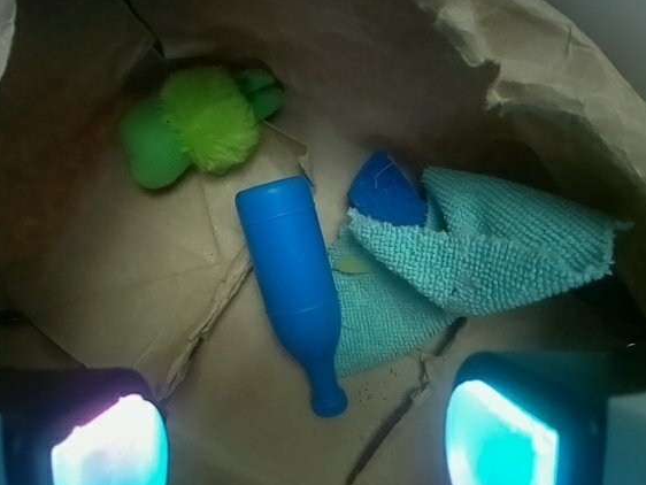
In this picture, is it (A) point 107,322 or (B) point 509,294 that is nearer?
(B) point 509,294

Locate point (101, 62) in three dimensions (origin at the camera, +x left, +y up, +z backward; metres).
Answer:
(0.092, 0.076, -0.149)

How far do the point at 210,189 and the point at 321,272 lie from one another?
0.080 m

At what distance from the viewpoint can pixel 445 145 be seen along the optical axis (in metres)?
0.168

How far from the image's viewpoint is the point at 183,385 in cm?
16.7

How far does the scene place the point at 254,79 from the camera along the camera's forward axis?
0.173m

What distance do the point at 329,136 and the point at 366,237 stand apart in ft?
0.244

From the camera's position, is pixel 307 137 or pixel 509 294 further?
pixel 307 137

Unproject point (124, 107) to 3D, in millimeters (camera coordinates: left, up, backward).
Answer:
(91, 63, -167)

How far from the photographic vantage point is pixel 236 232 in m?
0.183

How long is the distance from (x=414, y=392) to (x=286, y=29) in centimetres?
15.9

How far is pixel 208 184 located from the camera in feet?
0.605

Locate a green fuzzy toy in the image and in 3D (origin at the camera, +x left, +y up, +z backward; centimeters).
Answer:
(195, 125), at (5.4, 5.0, -15.8)

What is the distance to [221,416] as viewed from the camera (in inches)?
6.51

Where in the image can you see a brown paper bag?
[535, 58]

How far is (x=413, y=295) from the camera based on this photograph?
5.65 inches

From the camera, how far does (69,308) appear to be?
0.553ft

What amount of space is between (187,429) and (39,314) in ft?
0.299

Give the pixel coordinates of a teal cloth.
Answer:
(477,259)

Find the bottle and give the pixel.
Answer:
[291, 278]
